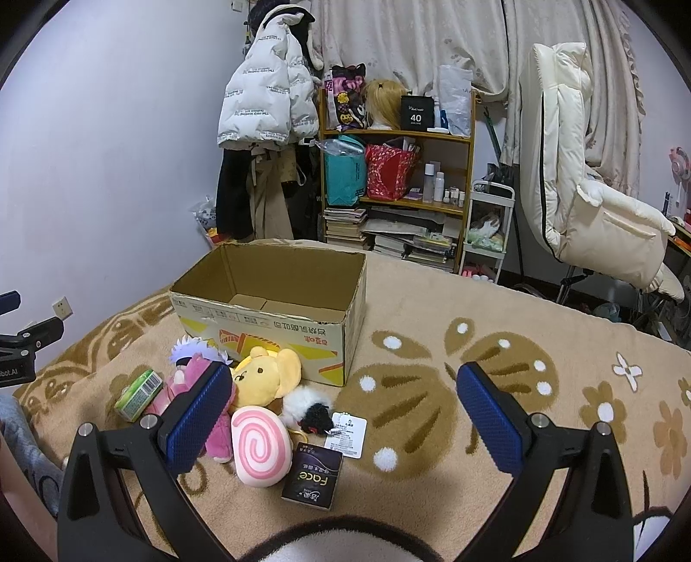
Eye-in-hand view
Question: Distance of the spot at pixel (276, 447) from the lens in millimetres?
Answer: 200 millimetres

Question: How much distance separates the camera from the cardboard box located at (277, 320) in millimetres?
Answer: 270 millimetres

Question: Report the depth value at the tag located at (348, 432). Give it in millimetres.
Answer: 264 millimetres

Question: The spot at pixel (236, 115) closer than 500 millimetres to the lens? (Y/N)
Answer: N

Question: What's the z-distance of the spot at pixel (408, 471) from the camera in millimetres?
Answer: 219 millimetres

